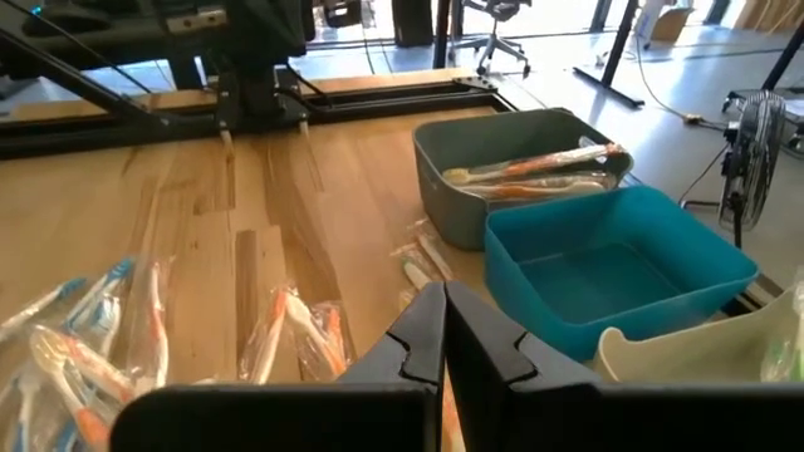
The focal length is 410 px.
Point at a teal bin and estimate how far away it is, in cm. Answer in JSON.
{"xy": [604, 259], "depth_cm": 40.1}
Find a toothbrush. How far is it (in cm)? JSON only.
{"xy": [13, 325], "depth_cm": 30.9}
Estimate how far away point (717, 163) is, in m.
2.178
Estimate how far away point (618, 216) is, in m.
0.400
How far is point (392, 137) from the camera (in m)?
0.586
